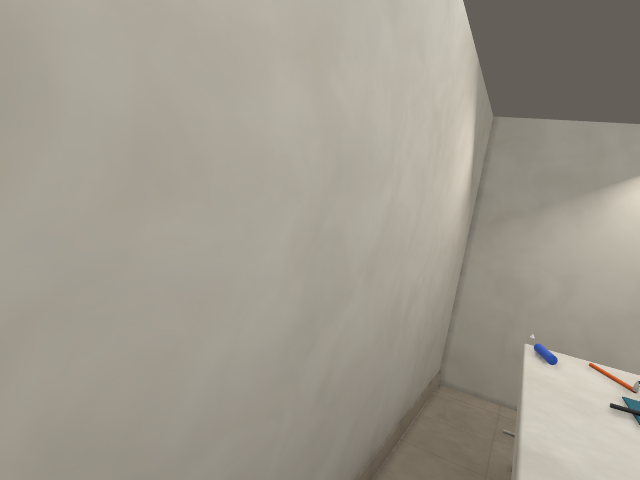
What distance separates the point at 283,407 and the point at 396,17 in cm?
118.5

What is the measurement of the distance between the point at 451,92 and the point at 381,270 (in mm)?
1039

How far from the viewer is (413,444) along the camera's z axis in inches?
97.53

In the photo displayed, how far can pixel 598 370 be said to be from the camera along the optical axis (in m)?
2.15

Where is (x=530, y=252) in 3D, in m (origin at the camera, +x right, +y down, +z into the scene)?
(1.697, 0.101, 3.296)

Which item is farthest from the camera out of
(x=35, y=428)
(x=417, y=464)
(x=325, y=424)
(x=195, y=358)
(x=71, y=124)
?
(x=417, y=464)

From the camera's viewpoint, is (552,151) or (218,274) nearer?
(218,274)

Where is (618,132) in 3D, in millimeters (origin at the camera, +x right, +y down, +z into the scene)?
(2231, -804, 3057)

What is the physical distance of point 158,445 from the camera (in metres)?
0.71

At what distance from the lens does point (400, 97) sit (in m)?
1.41

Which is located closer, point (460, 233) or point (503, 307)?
point (460, 233)

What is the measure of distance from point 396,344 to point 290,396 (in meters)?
1.04

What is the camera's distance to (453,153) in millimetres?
2350

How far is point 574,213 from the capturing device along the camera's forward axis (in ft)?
10.39

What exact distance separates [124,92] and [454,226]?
2607 millimetres

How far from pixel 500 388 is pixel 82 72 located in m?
3.67

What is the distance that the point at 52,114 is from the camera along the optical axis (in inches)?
17.99

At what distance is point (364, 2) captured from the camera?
1050 mm

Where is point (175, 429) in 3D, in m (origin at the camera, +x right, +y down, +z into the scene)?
(-0.260, 0.341, 0.736)

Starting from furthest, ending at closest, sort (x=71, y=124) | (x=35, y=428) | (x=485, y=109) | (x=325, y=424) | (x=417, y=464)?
(x=485, y=109), (x=417, y=464), (x=325, y=424), (x=35, y=428), (x=71, y=124)

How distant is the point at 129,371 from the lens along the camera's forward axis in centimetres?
62.0

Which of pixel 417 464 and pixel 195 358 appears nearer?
pixel 195 358

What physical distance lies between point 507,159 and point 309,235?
292.0cm
